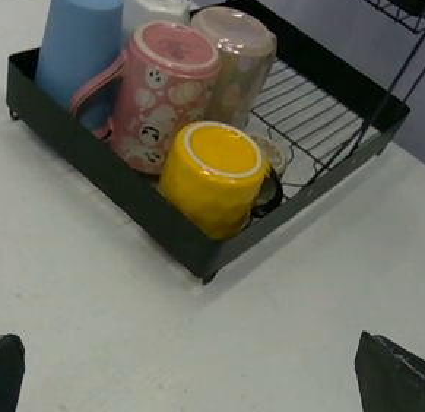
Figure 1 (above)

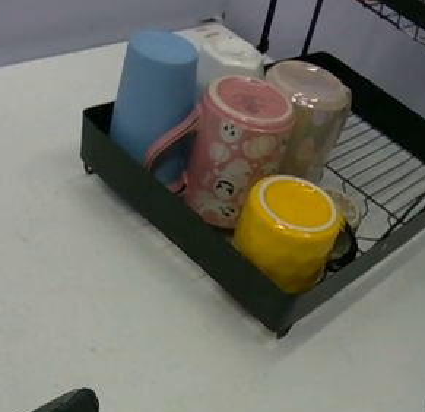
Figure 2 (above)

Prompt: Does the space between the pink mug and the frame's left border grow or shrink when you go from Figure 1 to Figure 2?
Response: Grow

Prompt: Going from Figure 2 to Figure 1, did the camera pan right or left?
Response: Right

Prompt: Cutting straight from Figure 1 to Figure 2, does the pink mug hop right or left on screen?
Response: Right

